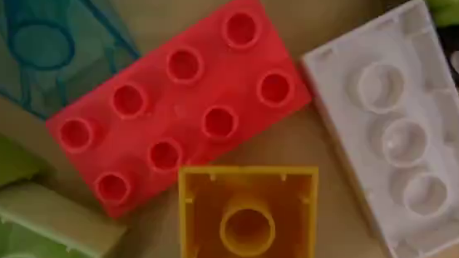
I'd like the distance from the camera to the yellow block seen at 249,252.
(a) 79 millimeters (b) 46 millimeters (c) 136 millimeters
a
How big is the red block seen at 178,103 along its longest side?
(a) 136 millimeters (b) 92 millimeters (c) 62 millimeters
c
What is the depth value of the white block seen at 403,135?
(a) 84 millimeters (b) 46 millimeters
a
What's the length of the vector from the white block seen at 403,135 to the red block seen at 178,103?
(a) 38 millimeters (b) 59 millimeters (c) 91 millimeters (d) 142 millimeters
b
In the real world, how wide is the red block seen at 178,103?
(a) 49 millimeters (b) 12 millimeters (c) 31 millimeters (d) 19 millimeters
c
